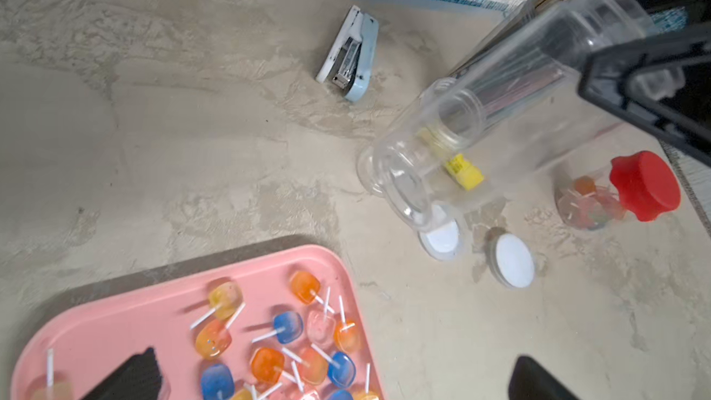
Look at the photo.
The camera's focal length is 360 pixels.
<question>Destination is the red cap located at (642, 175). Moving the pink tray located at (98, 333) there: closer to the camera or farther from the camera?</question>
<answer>Farther.</answer>
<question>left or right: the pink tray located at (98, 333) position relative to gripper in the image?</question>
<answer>Left.</answer>
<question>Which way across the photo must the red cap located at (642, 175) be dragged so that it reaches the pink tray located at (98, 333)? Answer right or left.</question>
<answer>Left.</answer>
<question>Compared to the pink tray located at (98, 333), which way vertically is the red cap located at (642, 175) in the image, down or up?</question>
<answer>Up.</answer>
